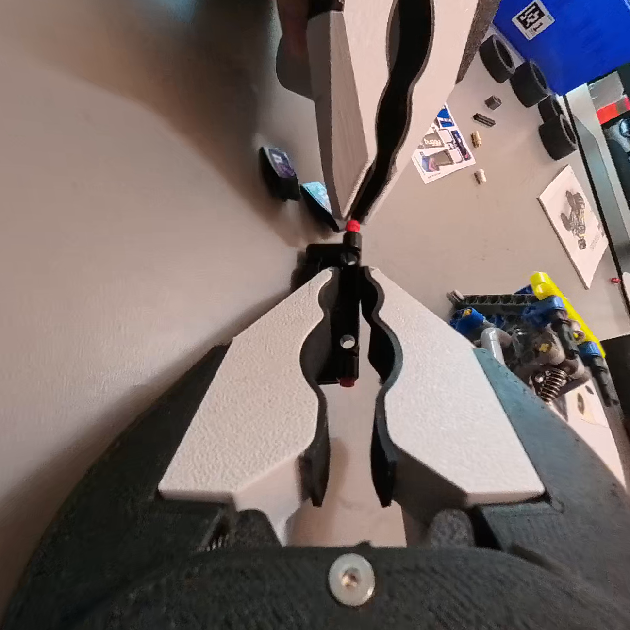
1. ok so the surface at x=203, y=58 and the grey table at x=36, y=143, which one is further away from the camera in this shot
The surface at x=203, y=58.
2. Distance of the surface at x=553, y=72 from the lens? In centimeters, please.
Around 46.2 cm.
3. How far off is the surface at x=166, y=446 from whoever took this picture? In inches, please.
Around 2.9 in.
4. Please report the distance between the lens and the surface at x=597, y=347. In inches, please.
Around 6.4 in.
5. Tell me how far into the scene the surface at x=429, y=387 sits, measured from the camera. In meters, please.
Around 0.082 m.
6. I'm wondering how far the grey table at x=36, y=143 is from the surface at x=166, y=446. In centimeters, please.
Around 10.0 cm.
